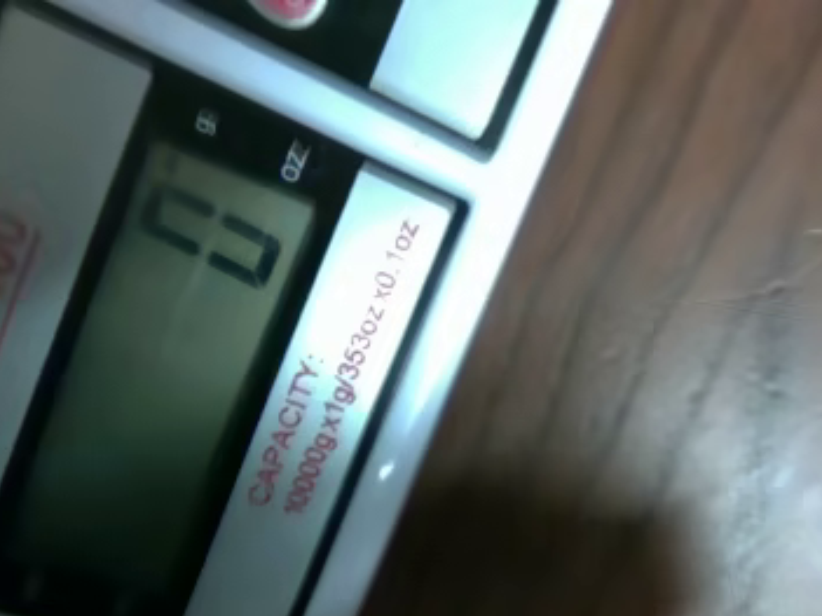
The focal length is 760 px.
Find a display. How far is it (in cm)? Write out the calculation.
Position in the image: (120, 495)
Endpoints: (92, 573), (238, 175)
Apparent span = sqrt((238 - 92)^2 + (573 - 175)^2) = 424 px
Actual span ≈ 5.1 cm
Depth = focal length * actual span / apparent span = 760 * 5.1 / 424 = 9.1 cm
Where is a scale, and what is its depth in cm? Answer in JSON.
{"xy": [141, 214], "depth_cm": 8.8}
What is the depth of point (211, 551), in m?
0.096
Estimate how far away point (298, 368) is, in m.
0.095
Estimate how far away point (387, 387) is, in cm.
9.8
